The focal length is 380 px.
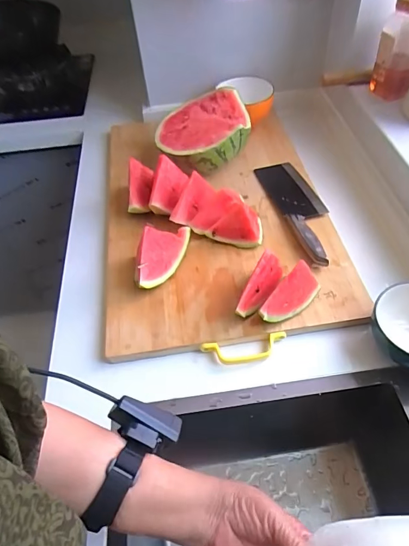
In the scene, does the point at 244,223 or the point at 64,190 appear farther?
the point at 64,190

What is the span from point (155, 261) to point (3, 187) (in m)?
0.758

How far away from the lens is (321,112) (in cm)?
95.1

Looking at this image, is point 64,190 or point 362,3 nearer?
point 362,3

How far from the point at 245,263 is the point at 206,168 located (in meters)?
0.230

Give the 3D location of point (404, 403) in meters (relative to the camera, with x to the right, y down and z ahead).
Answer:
(0.266, 0.174, 0.490)

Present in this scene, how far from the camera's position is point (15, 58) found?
1163 millimetres

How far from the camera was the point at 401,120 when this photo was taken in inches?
29.17

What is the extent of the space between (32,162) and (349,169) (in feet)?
2.783

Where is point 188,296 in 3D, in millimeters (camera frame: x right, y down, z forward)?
(-24, 37, 600)

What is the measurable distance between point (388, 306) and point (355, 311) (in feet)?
0.170

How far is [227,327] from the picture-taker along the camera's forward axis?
0.554m

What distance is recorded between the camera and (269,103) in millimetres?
865

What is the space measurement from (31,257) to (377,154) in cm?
106.0

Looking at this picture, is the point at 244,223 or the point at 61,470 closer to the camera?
the point at 61,470

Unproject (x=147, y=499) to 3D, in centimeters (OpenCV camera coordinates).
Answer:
(-5.1, 20.2, 33.5)

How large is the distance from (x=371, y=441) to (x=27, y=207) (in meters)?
1.094

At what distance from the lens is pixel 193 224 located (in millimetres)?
661

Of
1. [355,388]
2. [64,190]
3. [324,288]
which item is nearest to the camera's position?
[355,388]

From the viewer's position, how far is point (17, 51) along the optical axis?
3.826ft

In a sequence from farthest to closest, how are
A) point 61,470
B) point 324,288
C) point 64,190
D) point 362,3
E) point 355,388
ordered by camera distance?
point 64,190
point 362,3
point 324,288
point 355,388
point 61,470

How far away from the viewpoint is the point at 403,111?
73.1cm

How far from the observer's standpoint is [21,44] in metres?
1.153
